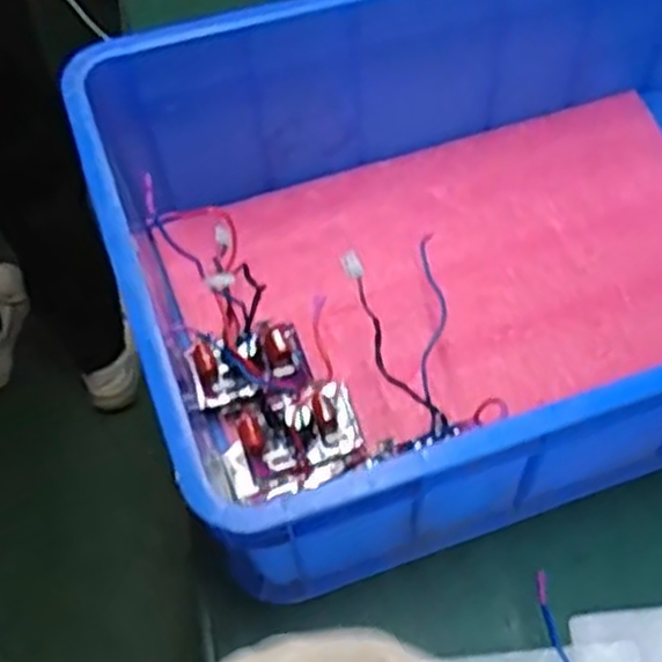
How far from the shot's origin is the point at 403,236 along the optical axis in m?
0.85

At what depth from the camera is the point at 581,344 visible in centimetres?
78.3

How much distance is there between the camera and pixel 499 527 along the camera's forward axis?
69.8 centimetres

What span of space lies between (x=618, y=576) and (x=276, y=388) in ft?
1.09

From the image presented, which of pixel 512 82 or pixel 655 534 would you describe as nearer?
pixel 655 534

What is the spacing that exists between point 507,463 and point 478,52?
44.1 cm

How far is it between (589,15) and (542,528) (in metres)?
0.50

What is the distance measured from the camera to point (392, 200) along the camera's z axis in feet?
2.88

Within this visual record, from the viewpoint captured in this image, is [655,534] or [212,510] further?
[655,534]

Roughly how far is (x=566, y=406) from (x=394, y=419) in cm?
23.5

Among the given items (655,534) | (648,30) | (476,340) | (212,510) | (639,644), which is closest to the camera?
(212,510)

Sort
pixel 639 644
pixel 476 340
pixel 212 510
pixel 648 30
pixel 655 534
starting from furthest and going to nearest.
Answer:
1. pixel 648 30
2. pixel 476 340
3. pixel 655 534
4. pixel 639 644
5. pixel 212 510

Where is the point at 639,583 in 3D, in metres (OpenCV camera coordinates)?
(0.258, 0.210, 0.683)

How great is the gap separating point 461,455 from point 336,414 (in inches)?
8.73

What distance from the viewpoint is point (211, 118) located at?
0.82 m

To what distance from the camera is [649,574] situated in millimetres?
687

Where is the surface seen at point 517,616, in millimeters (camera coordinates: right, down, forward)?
(154, 234, 680)

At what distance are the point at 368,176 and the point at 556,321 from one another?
0.24 metres

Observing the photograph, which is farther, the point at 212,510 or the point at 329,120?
the point at 329,120

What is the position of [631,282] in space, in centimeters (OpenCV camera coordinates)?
(28.7, -4.5, 81.9)

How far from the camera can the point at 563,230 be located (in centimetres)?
86.3

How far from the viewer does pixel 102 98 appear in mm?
759

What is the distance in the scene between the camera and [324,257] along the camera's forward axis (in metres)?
0.85
